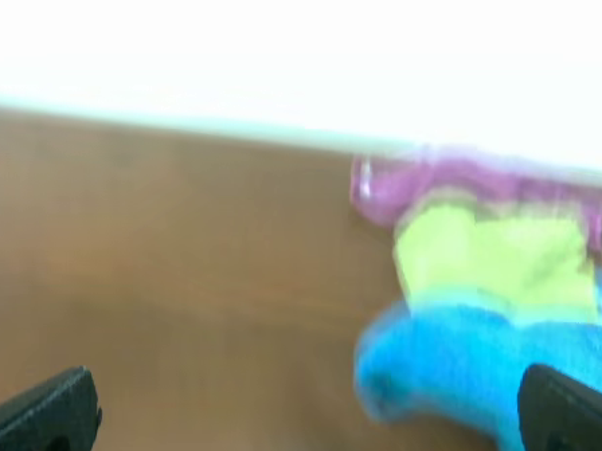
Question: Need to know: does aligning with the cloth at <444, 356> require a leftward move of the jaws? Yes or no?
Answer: No

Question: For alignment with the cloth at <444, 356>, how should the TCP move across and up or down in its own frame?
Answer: Right: 0.083 meters and down: 0.097 meters

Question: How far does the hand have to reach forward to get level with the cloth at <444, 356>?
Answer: Around 0.133 meters

